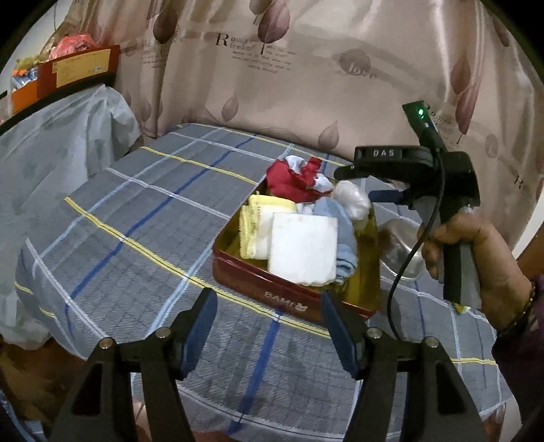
what depth is the spot at column 198, row 324 at

about 3.3 inches

Looking at this photo, what's the depth of the spot at column 330, row 342?

about 7.5 inches

Please report the distance between the lens and the spot at column 264, row 76.

about 17.0 inches

Depth difference? the spot at column 386, row 309 vs. the spot at column 120, row 321.

about 3.1 inches

Please verify whether the lens is less than 27 inches from the spot at column 346, row 200. (yes/no)

yes

the camera and the spot at column 233, row 80 more than 30 inches apart? (yes/no)

no

